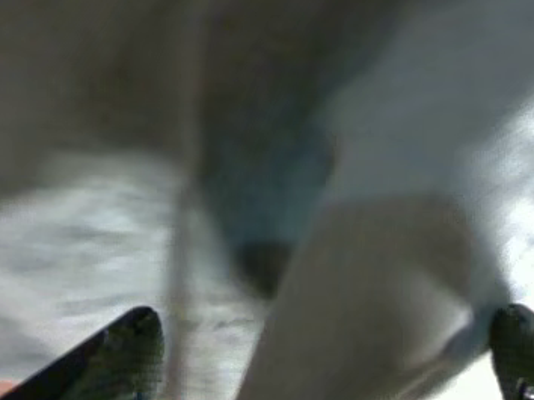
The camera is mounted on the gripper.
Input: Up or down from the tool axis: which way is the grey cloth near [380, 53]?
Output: up
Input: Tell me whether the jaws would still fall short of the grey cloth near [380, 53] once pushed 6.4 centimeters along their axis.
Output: yep
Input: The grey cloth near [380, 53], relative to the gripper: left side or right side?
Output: right
